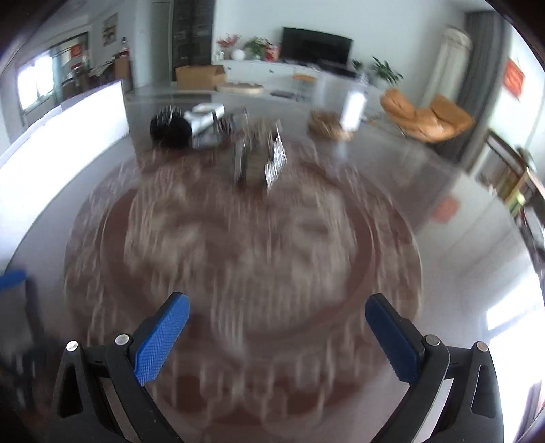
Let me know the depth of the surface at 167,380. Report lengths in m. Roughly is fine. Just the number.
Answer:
0.09
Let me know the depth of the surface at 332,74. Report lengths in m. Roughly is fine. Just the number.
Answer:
0.25
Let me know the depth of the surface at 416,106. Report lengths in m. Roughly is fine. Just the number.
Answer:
1.88
